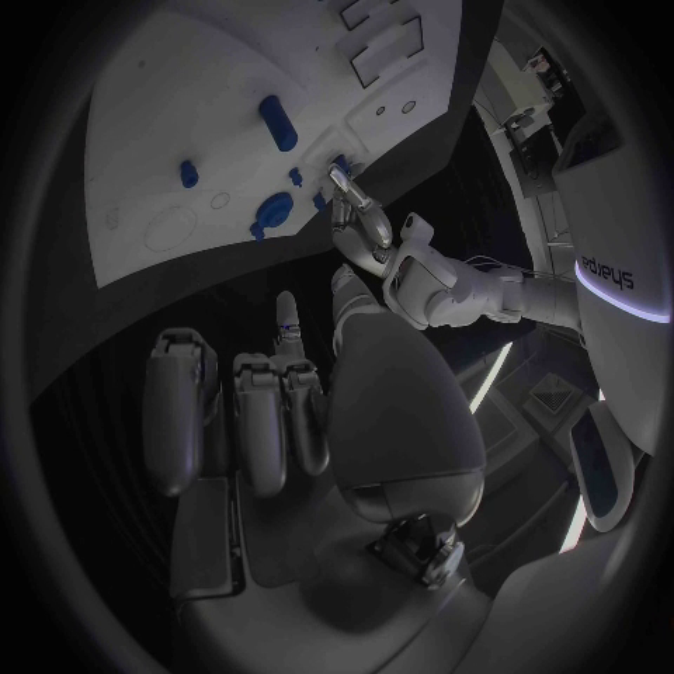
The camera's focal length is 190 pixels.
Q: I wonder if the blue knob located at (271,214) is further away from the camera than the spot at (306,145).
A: Yes
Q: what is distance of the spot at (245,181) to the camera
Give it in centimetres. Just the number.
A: 16.9
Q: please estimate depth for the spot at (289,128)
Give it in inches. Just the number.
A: 3.8
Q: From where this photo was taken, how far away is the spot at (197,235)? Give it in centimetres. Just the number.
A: 19.0
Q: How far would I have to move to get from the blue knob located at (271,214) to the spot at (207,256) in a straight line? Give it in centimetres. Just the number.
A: 12.0
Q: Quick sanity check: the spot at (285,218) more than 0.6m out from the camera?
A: No
